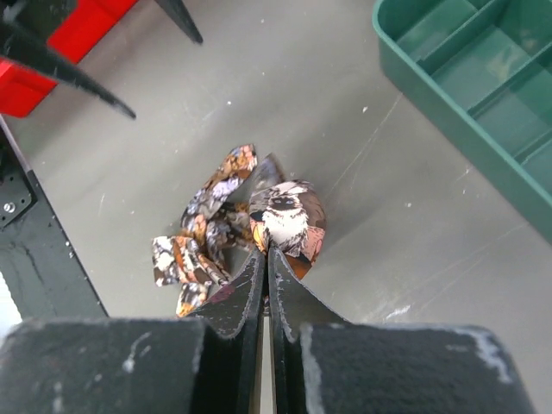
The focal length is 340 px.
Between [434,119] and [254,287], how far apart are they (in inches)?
12.05

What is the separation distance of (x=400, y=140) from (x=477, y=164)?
3.02 inches

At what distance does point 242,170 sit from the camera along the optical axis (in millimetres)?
385

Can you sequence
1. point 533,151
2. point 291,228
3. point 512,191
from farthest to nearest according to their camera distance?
point 533,151 → point 512,191 → point 291,228

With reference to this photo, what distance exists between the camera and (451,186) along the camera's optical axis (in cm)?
34.0

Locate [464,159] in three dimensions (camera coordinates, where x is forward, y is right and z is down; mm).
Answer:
(339, 191, -51)

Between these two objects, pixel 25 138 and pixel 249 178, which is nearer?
pixel 249 178

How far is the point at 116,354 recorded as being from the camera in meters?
0.032

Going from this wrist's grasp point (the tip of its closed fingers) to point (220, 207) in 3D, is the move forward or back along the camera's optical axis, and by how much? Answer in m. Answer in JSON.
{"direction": "forward", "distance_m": 0.213}

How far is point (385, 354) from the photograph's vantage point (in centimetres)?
3.3

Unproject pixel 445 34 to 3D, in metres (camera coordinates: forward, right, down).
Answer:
(0.349, 0.177, -0.184)

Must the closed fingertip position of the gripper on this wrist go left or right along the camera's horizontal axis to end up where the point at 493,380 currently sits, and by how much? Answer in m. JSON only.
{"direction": "right", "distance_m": 0.024}

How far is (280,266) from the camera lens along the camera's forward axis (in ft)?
0.388

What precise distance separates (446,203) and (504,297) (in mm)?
104

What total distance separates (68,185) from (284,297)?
47.2 centimetres

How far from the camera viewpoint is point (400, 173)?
35.4 centimetres

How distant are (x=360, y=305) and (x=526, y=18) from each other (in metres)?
0.311

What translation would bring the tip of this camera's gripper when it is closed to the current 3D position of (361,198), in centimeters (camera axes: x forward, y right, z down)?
(21.3, 9.6, -3.2)

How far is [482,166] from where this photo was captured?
316 millimetres

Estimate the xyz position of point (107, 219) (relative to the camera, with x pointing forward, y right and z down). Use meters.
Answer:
(0.440, -0.221, 0.013)

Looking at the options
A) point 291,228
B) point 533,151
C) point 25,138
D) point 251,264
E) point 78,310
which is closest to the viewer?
point 251,264

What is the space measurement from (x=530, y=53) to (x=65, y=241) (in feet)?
1.909

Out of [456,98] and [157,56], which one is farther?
[157,56]

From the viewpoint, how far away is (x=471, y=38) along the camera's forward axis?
1.089ft

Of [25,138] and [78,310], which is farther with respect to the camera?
[25,138]

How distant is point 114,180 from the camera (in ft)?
1.453

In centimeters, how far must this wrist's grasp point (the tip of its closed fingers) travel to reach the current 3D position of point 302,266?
1.6
